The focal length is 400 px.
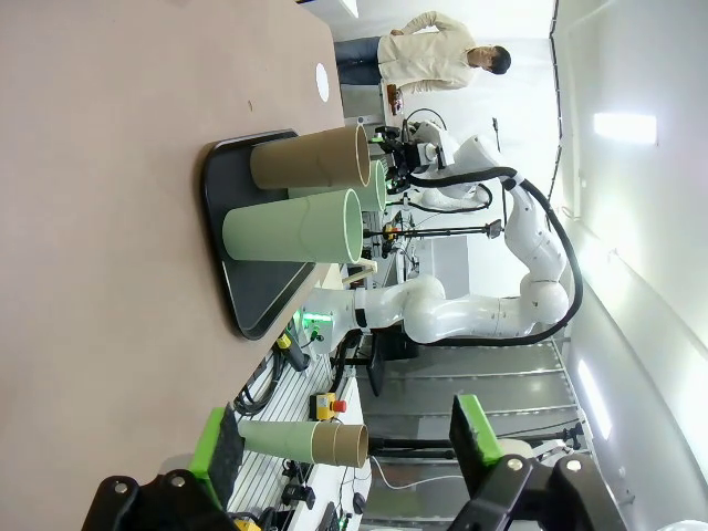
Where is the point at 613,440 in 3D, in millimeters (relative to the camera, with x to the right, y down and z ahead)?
(2200, 1390, 2616)

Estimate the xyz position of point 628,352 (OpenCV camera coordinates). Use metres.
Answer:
(2.133, 0.600, 2.493)

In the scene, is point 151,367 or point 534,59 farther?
point 534,59

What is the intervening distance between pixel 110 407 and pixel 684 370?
2611 mm

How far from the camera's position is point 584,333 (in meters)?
3.429

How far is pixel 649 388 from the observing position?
212.6cm

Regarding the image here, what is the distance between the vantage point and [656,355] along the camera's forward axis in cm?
204.4

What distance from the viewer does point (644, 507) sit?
6.307ft

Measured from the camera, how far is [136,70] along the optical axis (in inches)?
12.40

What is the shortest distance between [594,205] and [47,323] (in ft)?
12.192

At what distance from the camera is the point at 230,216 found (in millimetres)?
463

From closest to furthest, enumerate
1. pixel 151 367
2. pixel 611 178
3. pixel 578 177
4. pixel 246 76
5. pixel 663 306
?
pixel 151 367, pixel 246 76, pixel 663 306, pixel 611 178, pixel 578 177

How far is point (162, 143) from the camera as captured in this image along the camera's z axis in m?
0.363

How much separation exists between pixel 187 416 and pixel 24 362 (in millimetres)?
204

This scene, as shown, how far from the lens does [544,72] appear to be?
8.870 ft

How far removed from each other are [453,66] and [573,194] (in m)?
2.276

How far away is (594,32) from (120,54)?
3.365m

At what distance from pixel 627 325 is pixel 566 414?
1.346 meters

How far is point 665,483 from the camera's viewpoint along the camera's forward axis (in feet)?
5.647

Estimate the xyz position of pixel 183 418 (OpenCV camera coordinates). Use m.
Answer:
(-0.170, 0.150, 0.372)

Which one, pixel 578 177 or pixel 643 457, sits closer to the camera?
pixel 643 457

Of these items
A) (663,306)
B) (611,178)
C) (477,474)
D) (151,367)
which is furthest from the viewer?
(611,178)
